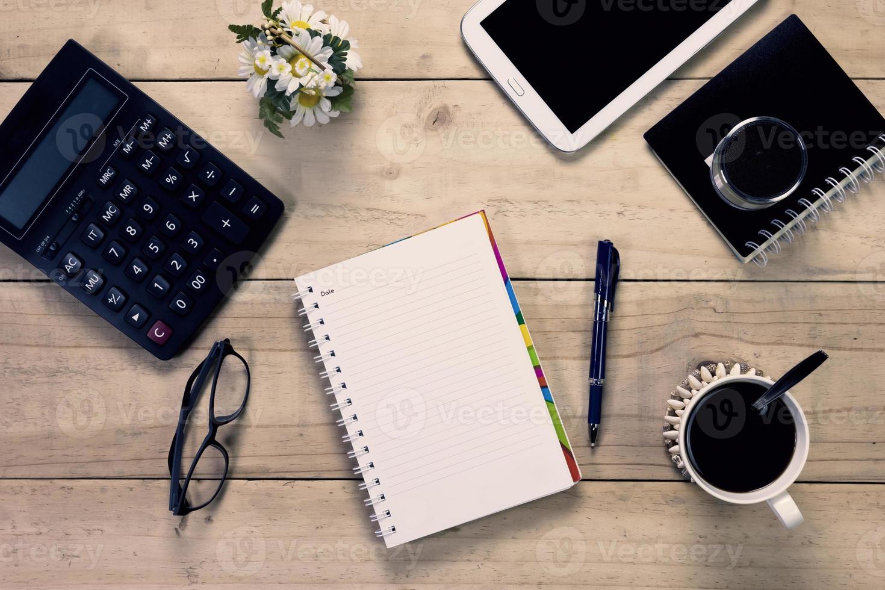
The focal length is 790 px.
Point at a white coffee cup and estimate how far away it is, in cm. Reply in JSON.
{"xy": [785, 478], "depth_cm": 50.7}
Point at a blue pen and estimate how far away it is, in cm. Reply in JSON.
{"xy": [601, 328], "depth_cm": 56.5}
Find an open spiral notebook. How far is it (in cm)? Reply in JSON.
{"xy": [435, 381], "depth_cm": 56.6}
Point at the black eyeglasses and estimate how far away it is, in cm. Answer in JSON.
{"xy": [218, 415], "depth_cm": 58.9}
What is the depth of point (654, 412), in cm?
57.5
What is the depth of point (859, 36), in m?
0.570
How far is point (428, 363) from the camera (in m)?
0.568
